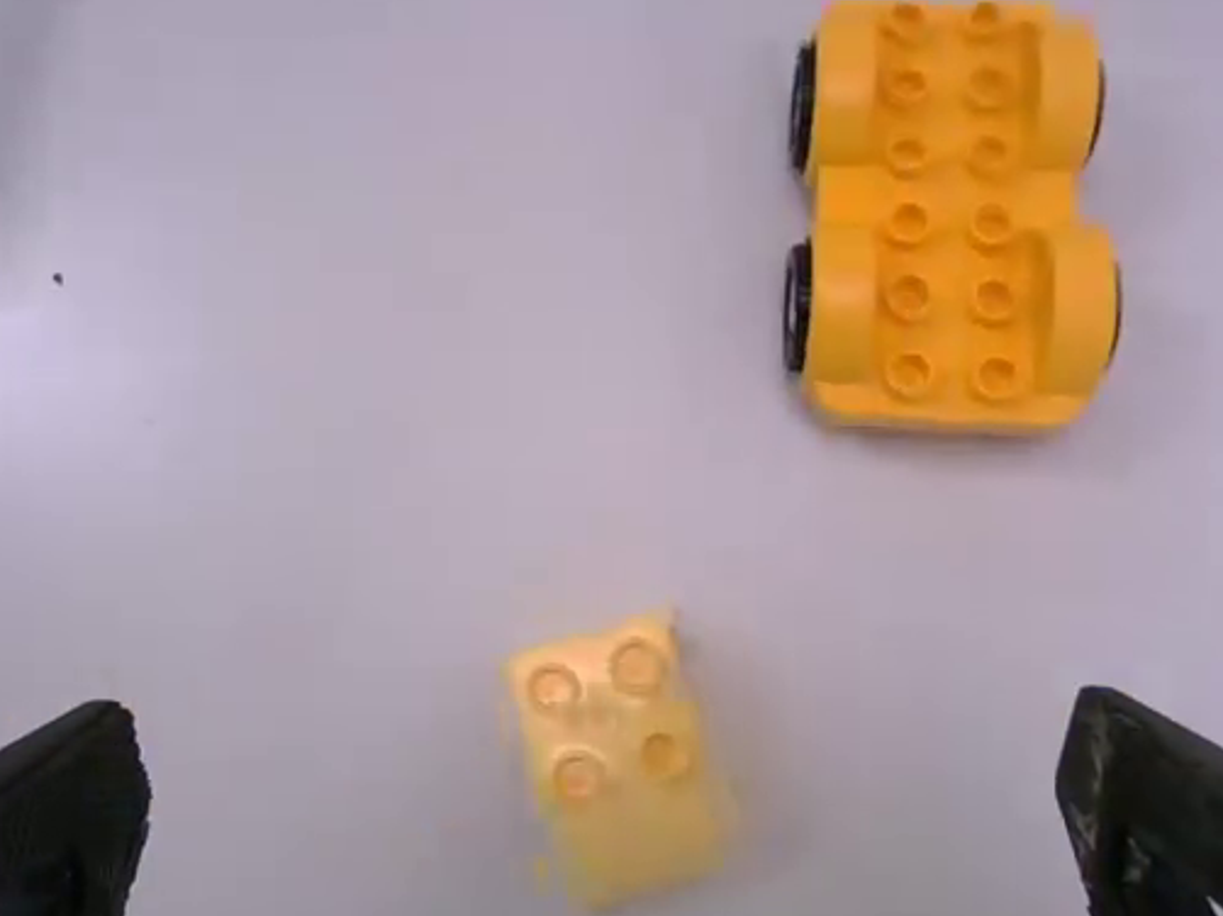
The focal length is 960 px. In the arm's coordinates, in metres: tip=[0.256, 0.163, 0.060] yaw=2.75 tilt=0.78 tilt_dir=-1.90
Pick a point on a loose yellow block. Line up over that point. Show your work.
Loose yellow block: pixel (622, 756)
Going straight down, the gripper lands at: (630, 740)
Gap right in the image ≈ -0.002 m
Gap up in the image ≈ -0.003 m
Image right, in the arm's axes = (cos(yaw), sin(yaw)) = (cos(2.75), sin(2.75)) = (-0.924, 0.382)
Image up, in the arm's axes = (-sin(yaw), cos(yaw)) = (-0.382, -0.924)
Move = gap right × image right + gap up × image up = -0.002 × (-0.924, 0.382) + (-0.003) × (-0.382, -0.924) = (0.003, 0.002) m
Target = tip + move = (0.256, 0.163) + (0.003, 0.002) = (0.259, 0.165) m
Distance to move = √(0.003² + 0.002²) = 0.004 m
Already lined up (within 0.02 m)? 0.004 < 0.02, so yes
